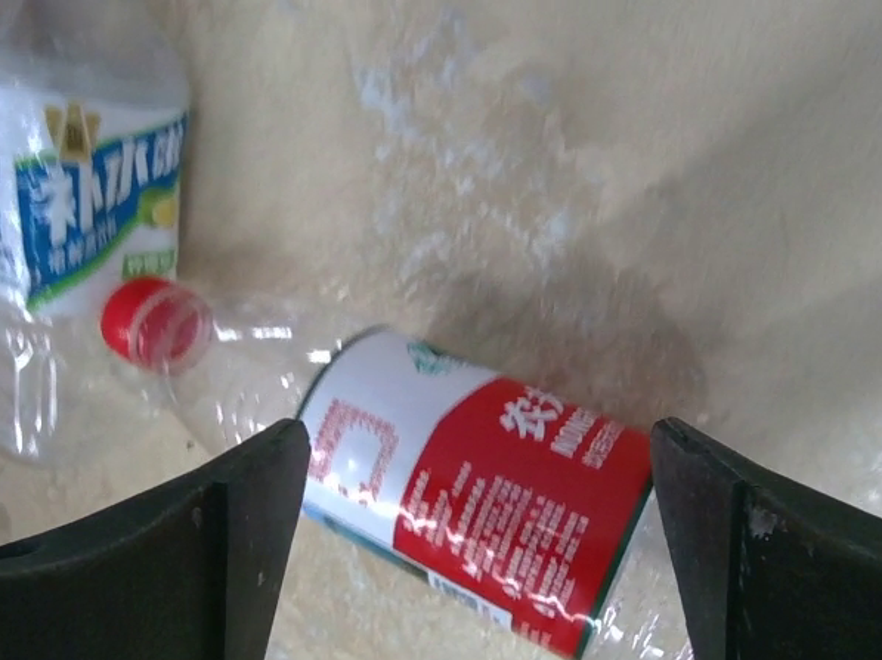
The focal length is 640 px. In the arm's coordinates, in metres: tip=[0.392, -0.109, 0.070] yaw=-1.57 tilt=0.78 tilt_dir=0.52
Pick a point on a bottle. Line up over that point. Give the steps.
Bottle: pixel (479, 479)
Going straight down, the gripper lands at: (499, 416)
Error right in the image ~ 0.000 m
Error up in the image ~ -0.012 m
Image right, in the arm's axes = (cos(yaw), sin(yaw)) = (cos(-1.57), sin(-1.57)) = (0.001, -1.000)
Image up, in the arm's axes = (-sin(yaw), cos(yaw)) = (1.000, 0.001)
Move = error right * image right + error up * image up = 0.000 * (0.001, -1.000) + (-0.012) * (1.000, 0.001) = (-0.012, 0.000) m
Goal = tip + move = (0.392, -0.109) + (-0.012, 0.000) = (0.380, -0.109) m
Length of the move = sqrt((-0.012)**2 + 0.000**2) = 0.012 m
Lined up before moving (within 0.02 m)? 0.012 < 0.02, so yes
